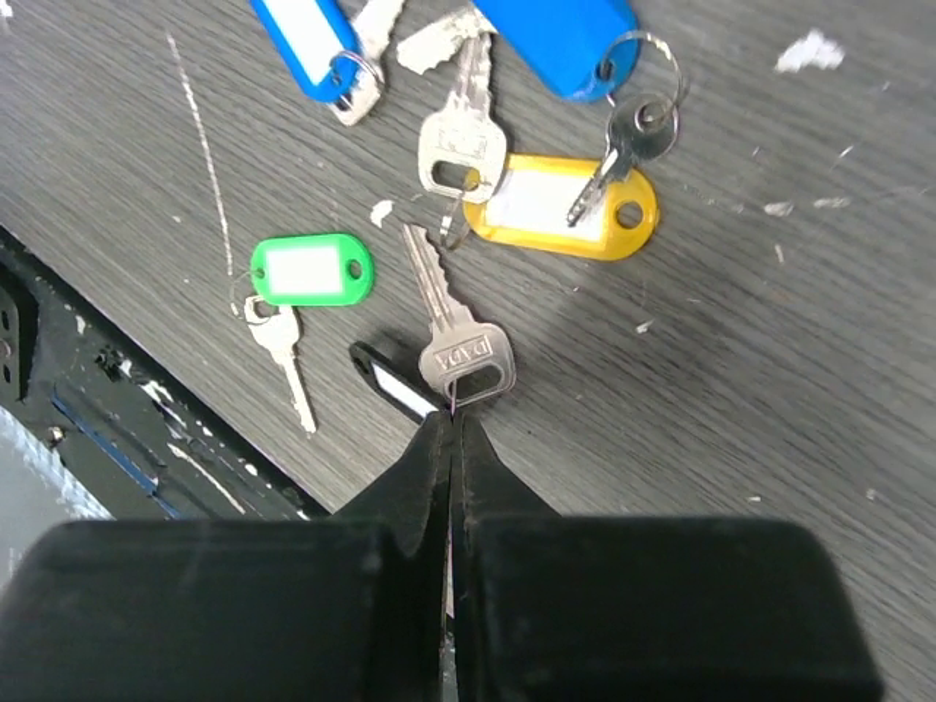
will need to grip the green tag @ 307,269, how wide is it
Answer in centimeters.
2.2 cm or so.
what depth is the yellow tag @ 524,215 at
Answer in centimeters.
Maybe 13.9 cm.
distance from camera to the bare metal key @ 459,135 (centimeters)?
The depth is 14.1 cm.
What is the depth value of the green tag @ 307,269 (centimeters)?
It's roughly 17.8 cm from the lens.
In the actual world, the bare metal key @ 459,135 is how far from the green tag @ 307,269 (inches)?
I get 2.6 in.
